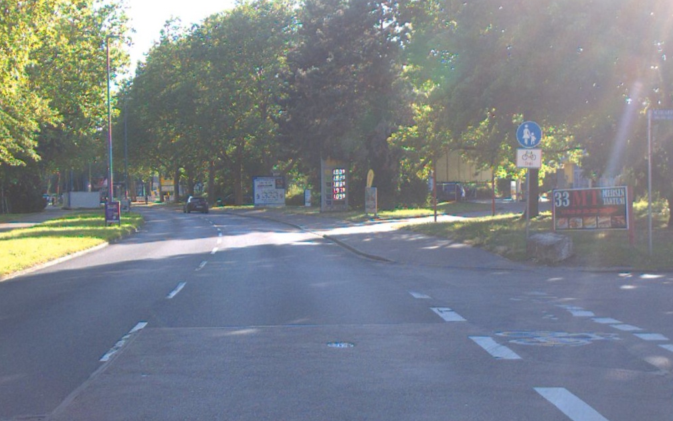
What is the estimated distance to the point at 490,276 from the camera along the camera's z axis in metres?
20.5

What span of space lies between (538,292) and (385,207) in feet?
161

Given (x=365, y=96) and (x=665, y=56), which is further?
(x=365, y=96)

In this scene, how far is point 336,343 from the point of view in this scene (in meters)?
11.2

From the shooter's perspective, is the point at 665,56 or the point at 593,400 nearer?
the point at 593,400

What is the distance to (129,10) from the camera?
237 feet

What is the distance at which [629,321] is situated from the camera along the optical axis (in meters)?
13.0

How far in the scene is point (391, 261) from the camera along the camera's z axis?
2535 cm

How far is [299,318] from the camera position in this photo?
13.4m

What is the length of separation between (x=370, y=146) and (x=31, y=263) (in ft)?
140

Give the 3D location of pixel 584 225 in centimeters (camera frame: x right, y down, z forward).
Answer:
(569, 34, 2501)

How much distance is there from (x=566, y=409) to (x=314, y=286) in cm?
1050

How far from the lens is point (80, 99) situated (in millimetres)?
67235

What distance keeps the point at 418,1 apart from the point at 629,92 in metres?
11.9

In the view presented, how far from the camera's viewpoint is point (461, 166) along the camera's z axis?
1846 inches

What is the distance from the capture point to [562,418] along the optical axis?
743 centimetres

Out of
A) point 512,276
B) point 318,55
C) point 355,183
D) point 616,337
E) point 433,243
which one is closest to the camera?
point 616,337

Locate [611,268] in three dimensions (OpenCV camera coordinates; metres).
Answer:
(5.66, 1.13, 22.42)

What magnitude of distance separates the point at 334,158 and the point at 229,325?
58.2 metres

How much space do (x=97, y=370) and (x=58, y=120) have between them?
212ft

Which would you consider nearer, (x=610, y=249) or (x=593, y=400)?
(x=593, y=400)

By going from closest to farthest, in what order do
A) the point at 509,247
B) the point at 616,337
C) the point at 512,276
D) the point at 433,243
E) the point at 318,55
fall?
the point at 616,337 < the point at 512,276 < the point at 509,247 < the point at 433,243 < the point at 318,55

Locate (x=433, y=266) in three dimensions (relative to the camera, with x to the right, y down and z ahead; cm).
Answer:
(213, 116, 2388)
